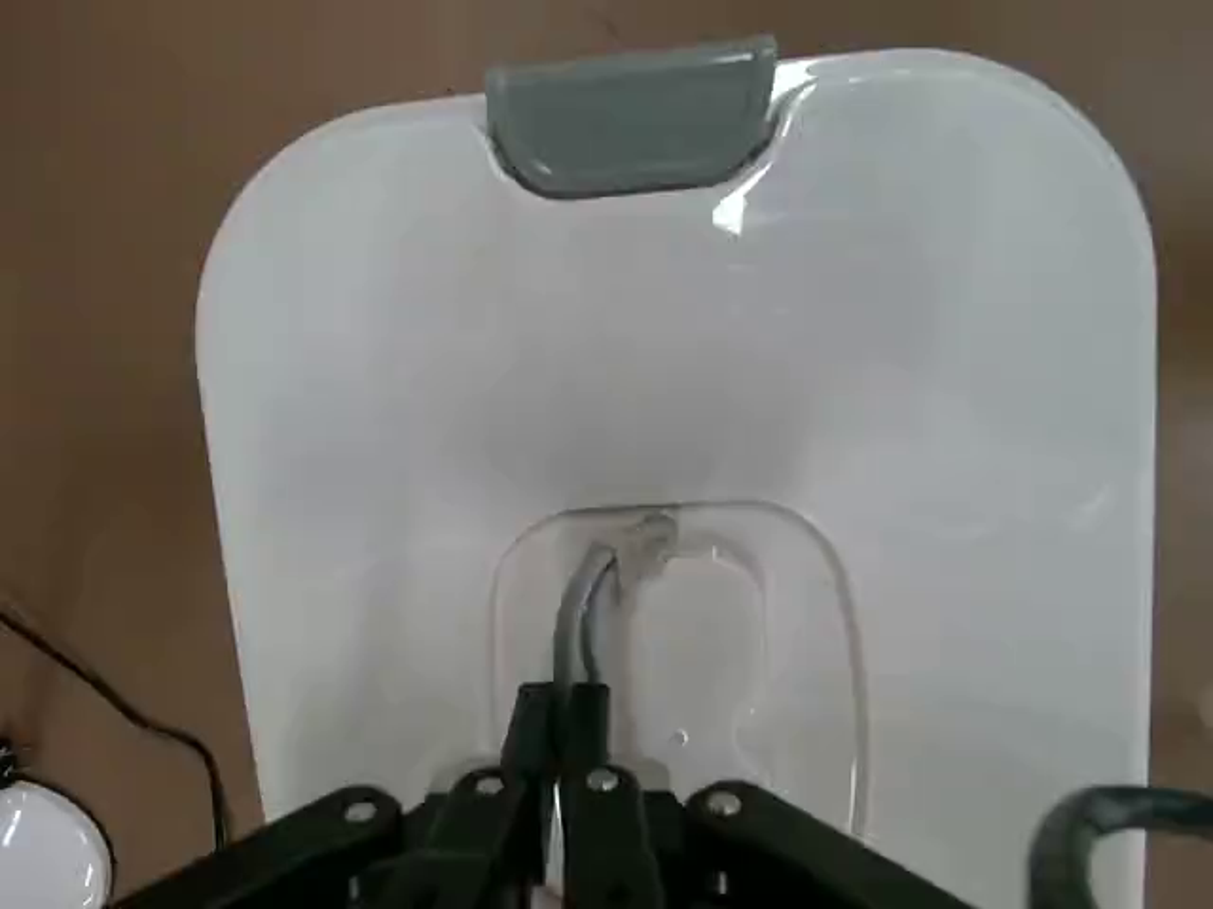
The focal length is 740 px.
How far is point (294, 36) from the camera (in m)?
0.404
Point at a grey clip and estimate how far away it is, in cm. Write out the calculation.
Position in the image: (671, 118)
Opposite edges: (494, 139), (769, 106)
Size in the image = sqrt((769 - 494)^2 + (139 - 106)^2) = 277 px
True size ≈ 5.8 cm
Depth = focal length * true size / size in the image = 740 * 5.8 / 277 = 15.5 cm
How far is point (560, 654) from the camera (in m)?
0.173
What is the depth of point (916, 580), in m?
0.177
